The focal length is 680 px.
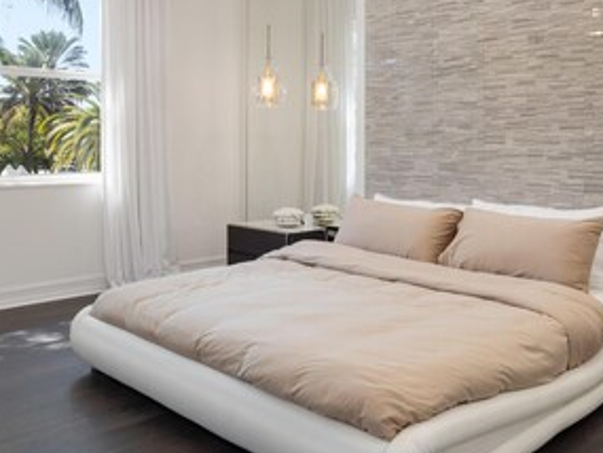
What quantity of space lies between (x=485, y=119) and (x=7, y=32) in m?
3.21

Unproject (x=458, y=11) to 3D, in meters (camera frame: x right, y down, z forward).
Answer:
(0.97, -1.33, 4.06)

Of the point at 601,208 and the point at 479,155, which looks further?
the point at 479,155

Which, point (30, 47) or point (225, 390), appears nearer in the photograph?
point (225, 390)

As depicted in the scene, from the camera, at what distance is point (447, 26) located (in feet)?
13.5

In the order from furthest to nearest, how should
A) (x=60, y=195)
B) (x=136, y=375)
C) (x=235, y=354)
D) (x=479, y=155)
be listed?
1. (x=60, y=195)
2. (x=479, y=155)
3. (x=136, y=375)
4. (x=235, y=354)

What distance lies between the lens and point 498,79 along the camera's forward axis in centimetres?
391

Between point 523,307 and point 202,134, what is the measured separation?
3.37 metres

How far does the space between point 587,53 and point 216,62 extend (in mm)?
3028

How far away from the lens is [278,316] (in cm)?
274

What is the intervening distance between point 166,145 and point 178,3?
1127 millimetres

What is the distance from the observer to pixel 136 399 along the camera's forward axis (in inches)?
121

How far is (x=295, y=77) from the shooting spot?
16.9ft

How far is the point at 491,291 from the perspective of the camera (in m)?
2.94

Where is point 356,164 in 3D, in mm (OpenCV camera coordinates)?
(393, -452, 4783)

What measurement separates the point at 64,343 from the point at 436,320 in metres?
2.19

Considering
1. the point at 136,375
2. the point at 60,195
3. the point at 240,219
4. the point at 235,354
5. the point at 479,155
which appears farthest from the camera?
the point at 240,219

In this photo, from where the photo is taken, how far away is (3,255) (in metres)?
4.60

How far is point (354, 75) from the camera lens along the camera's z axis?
15.5 ft

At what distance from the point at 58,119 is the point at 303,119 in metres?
1.76

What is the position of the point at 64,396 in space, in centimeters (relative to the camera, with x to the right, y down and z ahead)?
(-102, 72, 311)

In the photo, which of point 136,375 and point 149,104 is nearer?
point 136,375

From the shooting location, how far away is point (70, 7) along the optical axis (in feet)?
15.8
